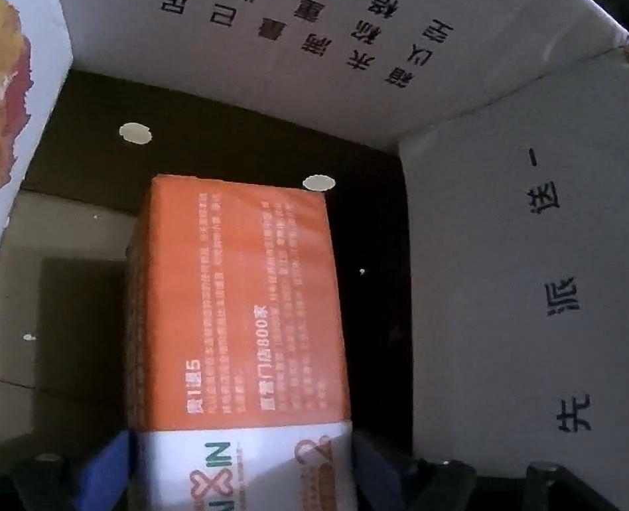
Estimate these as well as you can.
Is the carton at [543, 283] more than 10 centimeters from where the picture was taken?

yes

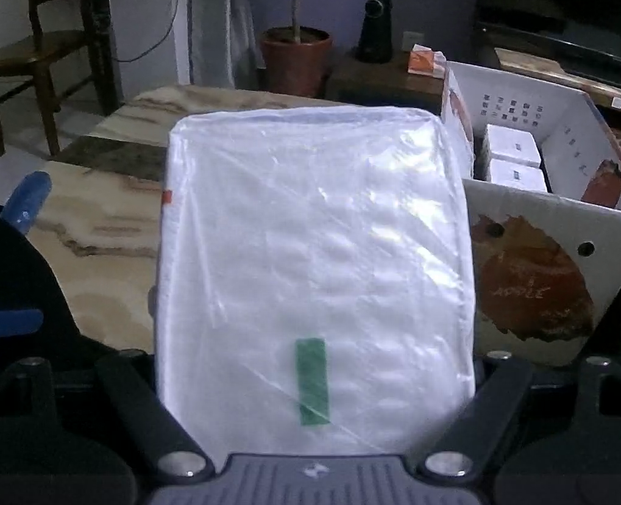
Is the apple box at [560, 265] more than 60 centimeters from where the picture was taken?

no

